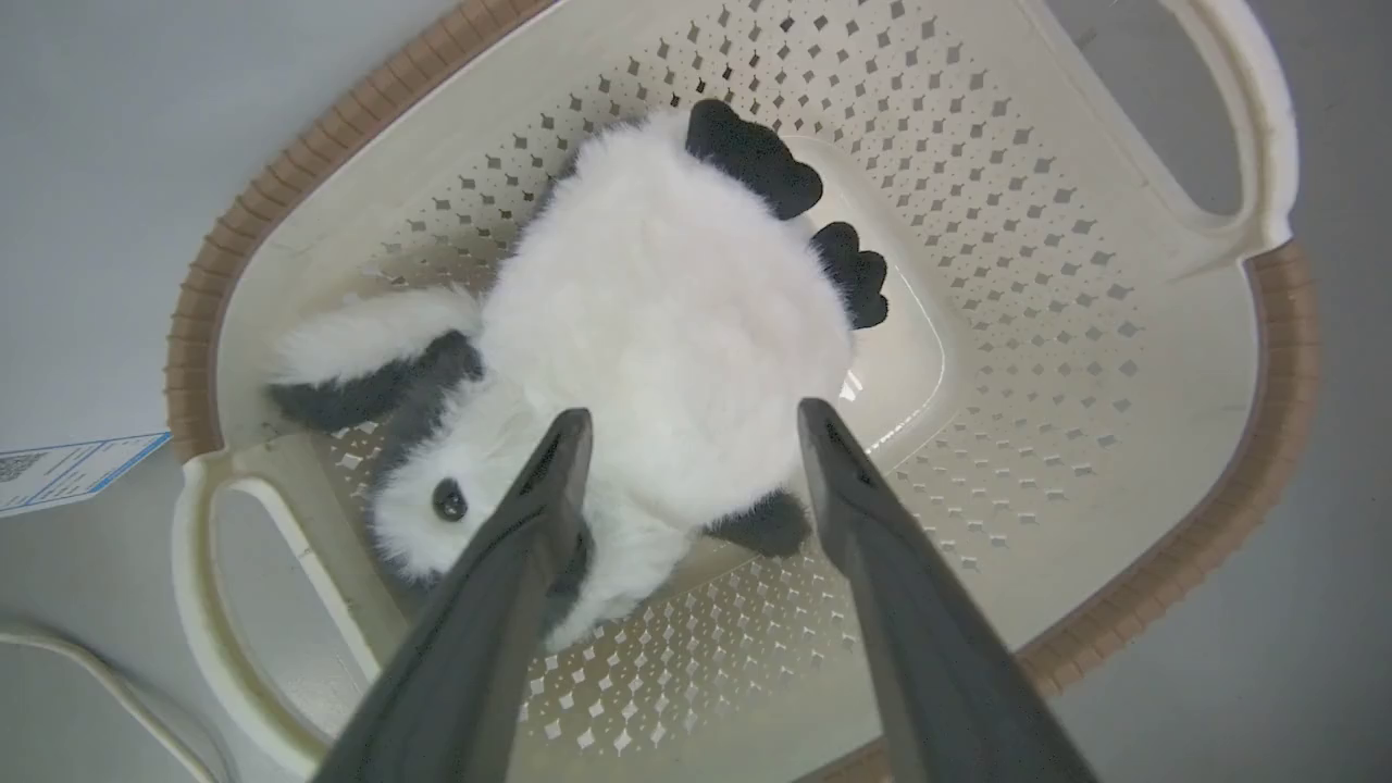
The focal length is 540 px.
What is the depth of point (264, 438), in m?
0.184
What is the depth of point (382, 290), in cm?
21.7
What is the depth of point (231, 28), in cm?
12.8
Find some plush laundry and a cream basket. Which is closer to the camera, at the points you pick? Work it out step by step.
Plush laundry: pixel (674, 317), depth ≈ 17.8 cm
Cream basket: pixel (1283, 359), depth ≈ 13.8 cm
Compare the depths: 13.8 < 17.8
Closer to the camera: cream basket
